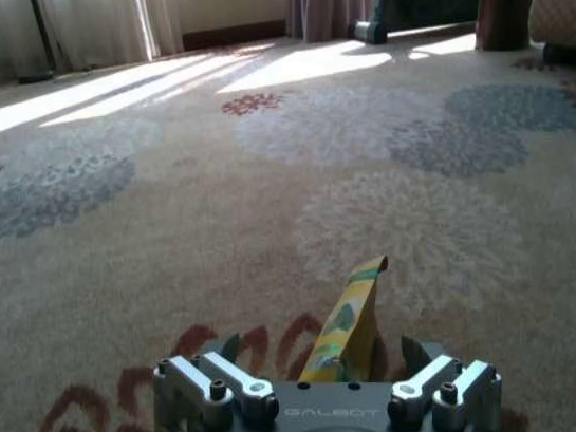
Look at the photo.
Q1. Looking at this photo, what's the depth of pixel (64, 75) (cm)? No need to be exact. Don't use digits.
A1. two hundred fourteen centimetres

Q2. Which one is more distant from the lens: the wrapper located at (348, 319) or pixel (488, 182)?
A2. pixel (488, 182)

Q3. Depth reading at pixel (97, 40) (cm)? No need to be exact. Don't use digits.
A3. two hundred twenty-nine centimetres

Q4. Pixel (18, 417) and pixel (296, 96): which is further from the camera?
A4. pixel (296, 96)

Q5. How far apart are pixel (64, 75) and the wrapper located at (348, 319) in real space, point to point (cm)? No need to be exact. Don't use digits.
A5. two hundred forty centimetres

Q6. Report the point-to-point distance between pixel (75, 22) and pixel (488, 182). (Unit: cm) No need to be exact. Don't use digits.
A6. two hundred fifty-three centimetres

